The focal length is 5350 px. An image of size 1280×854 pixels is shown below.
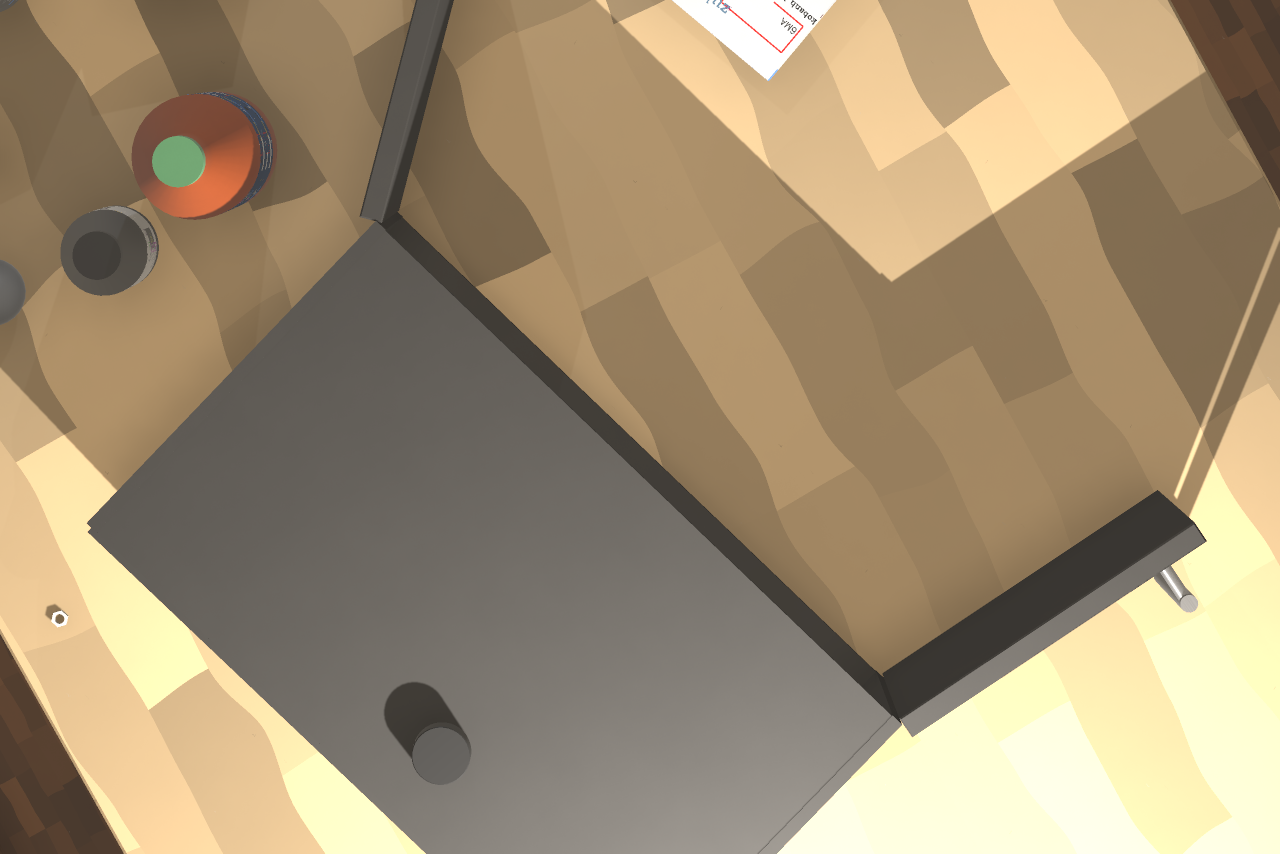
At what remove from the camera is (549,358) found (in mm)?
3442

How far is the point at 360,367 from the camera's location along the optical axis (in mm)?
3211

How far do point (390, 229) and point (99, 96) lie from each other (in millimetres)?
205

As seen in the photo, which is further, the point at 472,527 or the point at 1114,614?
the point at 1114,614

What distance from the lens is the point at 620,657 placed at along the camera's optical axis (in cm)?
322.4

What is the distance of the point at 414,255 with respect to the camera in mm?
3430

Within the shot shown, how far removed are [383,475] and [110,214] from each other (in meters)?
0.271

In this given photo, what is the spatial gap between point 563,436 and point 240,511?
0.654 feet

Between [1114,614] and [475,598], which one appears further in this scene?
[1114,614]

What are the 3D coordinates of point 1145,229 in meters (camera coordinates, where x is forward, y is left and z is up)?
(3.437, -0.325, 0.127)

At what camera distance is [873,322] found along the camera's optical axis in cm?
344.2

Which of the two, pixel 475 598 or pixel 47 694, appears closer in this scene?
pixel 475 598

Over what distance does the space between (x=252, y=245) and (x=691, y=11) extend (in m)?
0.320

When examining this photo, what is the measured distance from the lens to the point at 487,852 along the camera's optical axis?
10.605 feet

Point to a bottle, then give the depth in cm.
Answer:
(203, 154), 314.2 cm

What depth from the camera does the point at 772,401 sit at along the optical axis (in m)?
3.445

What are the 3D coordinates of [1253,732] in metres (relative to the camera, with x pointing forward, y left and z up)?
(3.461, -0.397, -0.198)

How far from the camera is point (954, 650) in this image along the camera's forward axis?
334.7 centimetres
